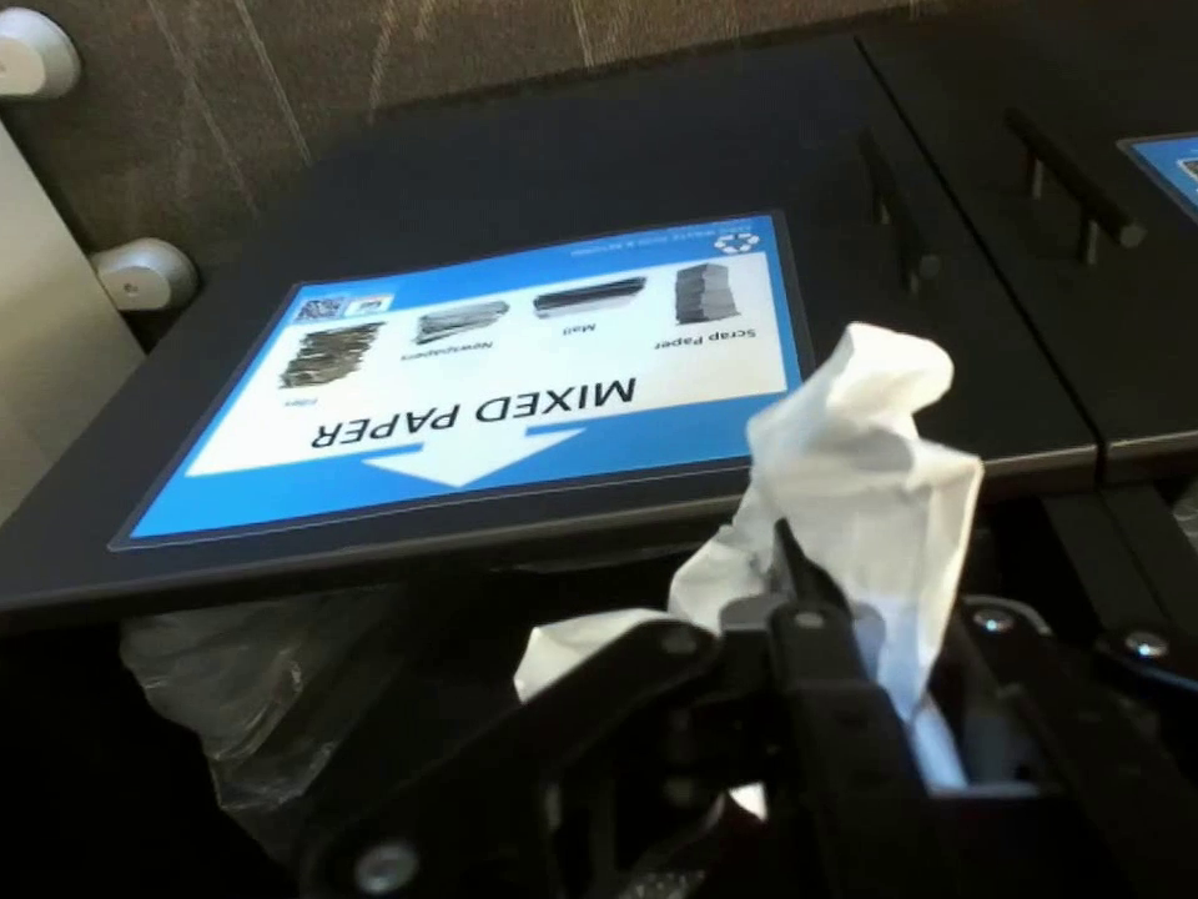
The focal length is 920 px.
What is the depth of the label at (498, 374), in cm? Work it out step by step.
True size ~ 27.4 cm
Opposite edges: (212, 415), (794, 332)
Size in the image = sqrt((794 - 212)**2 + (415 - 332)**2) = 588 px
Depth = focal length * true size / size in the image = 920 * 27.4 / 588 = 42.9 cm
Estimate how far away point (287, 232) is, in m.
0.61
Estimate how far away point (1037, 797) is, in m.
0.09
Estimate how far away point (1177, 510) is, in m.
0.34
